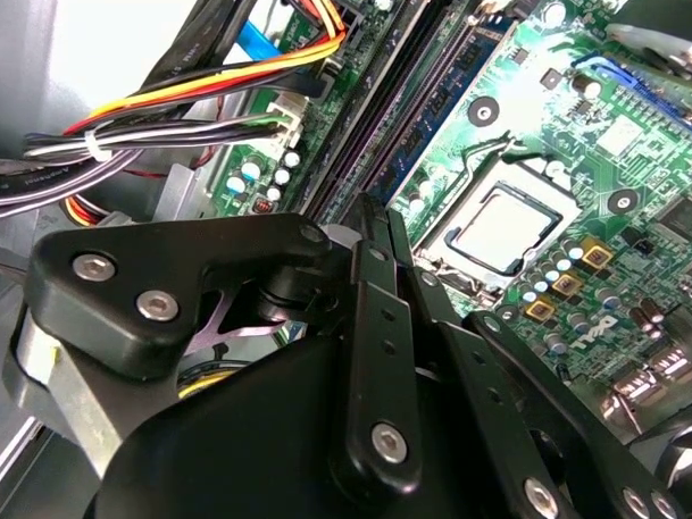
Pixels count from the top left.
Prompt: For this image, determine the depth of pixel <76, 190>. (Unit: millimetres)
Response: about 144mm

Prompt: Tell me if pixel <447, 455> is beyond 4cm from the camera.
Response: yes

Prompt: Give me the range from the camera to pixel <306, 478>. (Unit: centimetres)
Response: about 6.3cm

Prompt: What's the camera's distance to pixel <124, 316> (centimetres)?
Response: about 7.0cm

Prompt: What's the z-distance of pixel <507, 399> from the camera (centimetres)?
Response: about 8.9cm

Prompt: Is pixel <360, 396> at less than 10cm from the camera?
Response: yes

